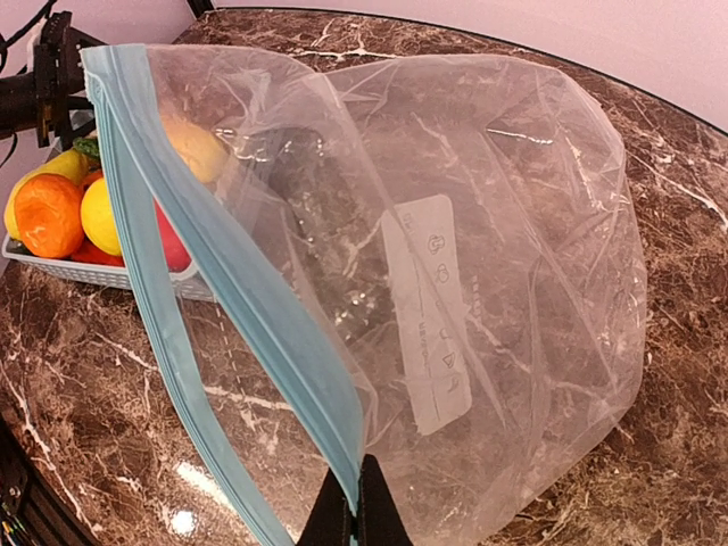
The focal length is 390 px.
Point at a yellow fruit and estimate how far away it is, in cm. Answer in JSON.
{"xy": [97, 216], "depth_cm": 27.7}
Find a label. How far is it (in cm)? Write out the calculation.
Position in the image: (436, 374)
Edges: (397, 319), (463, 310)
Size in pixels = √((463 − 397)² + (319 − 310)²) = 67 px
Actual size ≈ 5.0 cm
Depth = focal length × actual size ÷ size in pixels = 390 × 5.0 ÷ 67 = 29.1 cm
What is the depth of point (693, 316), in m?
0.253
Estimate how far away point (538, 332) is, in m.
0.272
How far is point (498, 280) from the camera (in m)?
0.292
